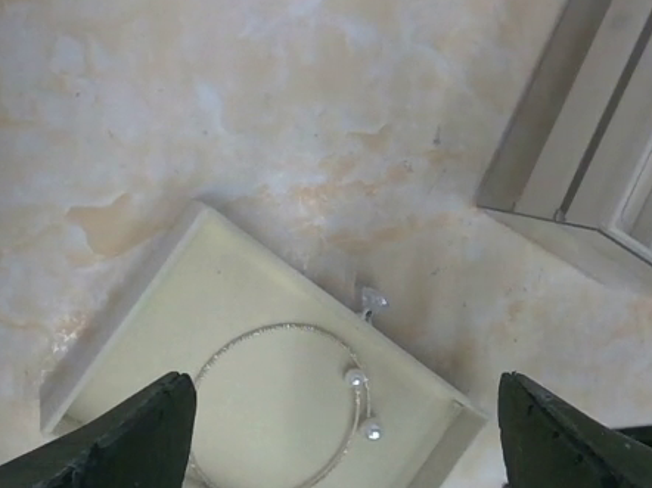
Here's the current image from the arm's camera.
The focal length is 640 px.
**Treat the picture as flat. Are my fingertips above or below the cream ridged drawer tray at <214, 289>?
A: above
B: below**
B

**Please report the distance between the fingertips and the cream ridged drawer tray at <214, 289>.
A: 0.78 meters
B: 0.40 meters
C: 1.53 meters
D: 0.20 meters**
D

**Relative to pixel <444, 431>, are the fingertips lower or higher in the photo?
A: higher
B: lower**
A

